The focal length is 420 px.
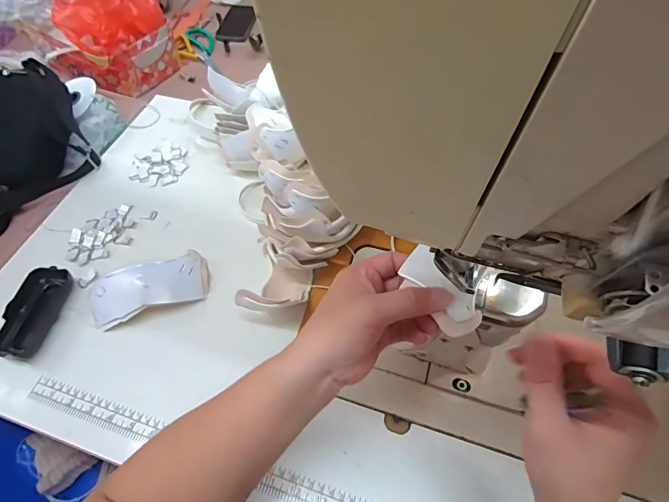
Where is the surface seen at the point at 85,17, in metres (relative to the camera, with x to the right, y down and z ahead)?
(-0.469, -0.438, 0.761)

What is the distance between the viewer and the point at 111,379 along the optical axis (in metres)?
0.487

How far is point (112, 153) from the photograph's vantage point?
2.125 ft

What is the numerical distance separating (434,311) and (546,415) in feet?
0.291

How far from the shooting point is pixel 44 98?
2.087 feet

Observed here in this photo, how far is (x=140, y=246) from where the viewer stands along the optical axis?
544 mm

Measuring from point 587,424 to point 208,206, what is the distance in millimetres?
496

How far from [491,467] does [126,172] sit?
605 millimetres

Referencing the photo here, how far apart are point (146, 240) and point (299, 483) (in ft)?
1.174

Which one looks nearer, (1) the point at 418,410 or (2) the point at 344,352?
(2) the point at 344,352

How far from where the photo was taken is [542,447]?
0.826 feet

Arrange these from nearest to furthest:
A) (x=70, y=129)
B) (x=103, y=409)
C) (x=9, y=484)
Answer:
(x=103, y=409), (x=70, y=129), (x=9, y=484)

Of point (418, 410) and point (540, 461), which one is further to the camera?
point (418, 410)

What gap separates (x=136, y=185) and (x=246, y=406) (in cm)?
44.2

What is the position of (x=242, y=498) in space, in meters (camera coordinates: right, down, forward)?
(-0.072, 0.193, 0.321)

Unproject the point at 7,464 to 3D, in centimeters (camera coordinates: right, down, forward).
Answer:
(-81.0, 52.9, 99.5)

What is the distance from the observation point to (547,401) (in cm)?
25.3

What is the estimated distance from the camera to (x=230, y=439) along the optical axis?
0.288 meters

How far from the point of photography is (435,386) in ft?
1.425

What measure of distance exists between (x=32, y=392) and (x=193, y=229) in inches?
10.17

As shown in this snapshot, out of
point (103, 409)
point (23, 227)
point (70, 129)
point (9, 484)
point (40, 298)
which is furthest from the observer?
point (9, 484)

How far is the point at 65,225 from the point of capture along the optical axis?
0.557 metres
